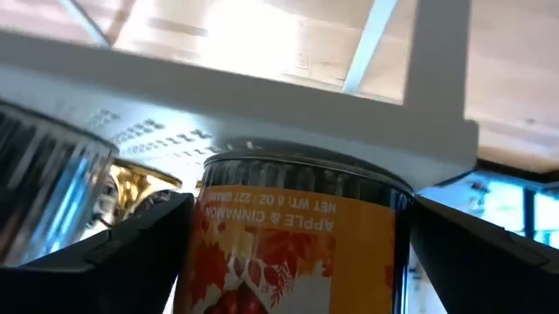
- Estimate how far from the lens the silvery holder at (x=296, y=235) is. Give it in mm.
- 70 mm
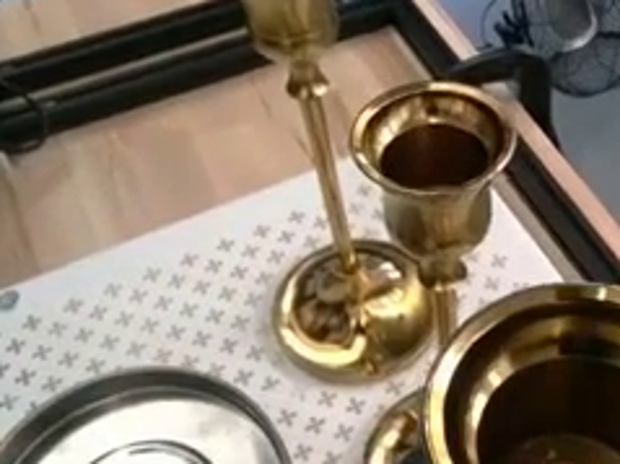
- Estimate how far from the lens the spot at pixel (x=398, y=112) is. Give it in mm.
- 175 mm
